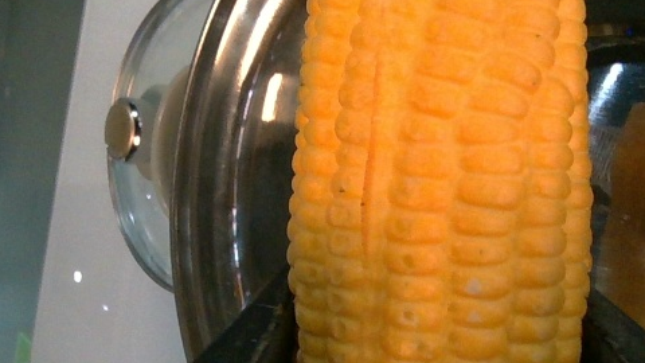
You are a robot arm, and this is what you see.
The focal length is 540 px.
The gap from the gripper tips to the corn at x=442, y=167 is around 1.4 in.
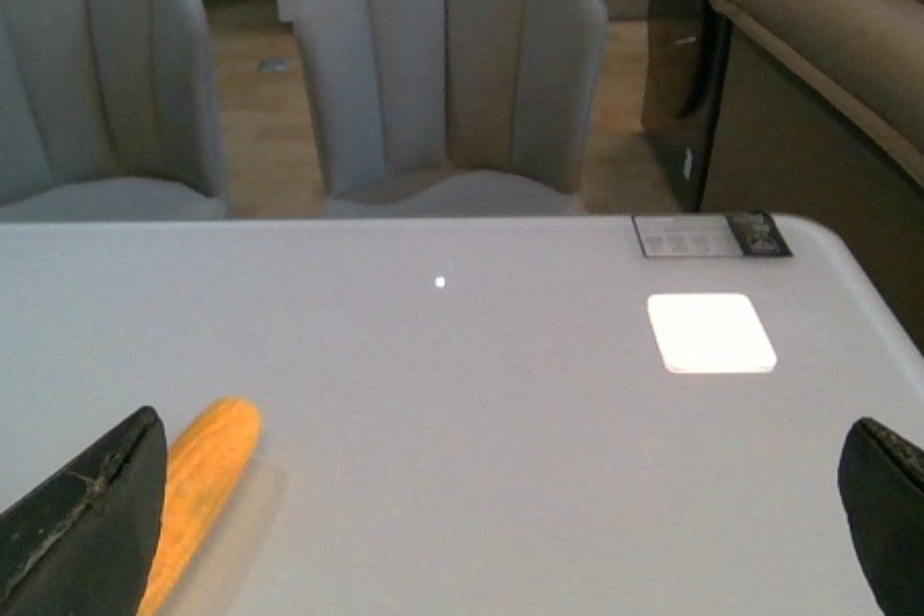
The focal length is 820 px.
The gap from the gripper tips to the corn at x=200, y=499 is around 16.3 in.
